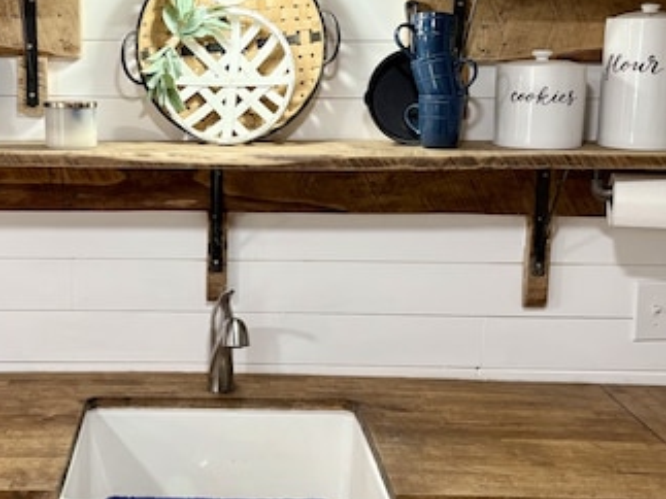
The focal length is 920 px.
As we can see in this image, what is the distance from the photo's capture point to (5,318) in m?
1.85

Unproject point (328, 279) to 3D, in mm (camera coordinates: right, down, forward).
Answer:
(-11, 61, 1930)

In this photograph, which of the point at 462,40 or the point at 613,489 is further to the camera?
the point at 462,40

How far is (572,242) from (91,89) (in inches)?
40.6

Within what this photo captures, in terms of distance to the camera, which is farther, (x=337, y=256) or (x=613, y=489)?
(x=337, y=256)

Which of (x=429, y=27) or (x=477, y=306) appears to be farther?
(x=477, y=306)

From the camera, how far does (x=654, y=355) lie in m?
2.05

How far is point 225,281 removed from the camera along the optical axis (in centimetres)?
190

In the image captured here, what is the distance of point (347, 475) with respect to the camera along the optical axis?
1.81 meters

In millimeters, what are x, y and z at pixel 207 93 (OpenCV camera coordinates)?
(-243, -301, 1755)

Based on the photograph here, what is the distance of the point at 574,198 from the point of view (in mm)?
1951

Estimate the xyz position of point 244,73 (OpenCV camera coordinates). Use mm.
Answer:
(-171, -341, 1762)

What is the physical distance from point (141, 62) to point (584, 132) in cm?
89

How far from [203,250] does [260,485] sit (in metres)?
0.48

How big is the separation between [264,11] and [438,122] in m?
0.40

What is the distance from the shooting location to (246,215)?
1.88m

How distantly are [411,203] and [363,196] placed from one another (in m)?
0.10

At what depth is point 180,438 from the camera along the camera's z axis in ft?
5.89

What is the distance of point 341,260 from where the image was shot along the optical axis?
193cm

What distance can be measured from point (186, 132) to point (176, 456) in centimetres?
64

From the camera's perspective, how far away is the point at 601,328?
2.02 meters
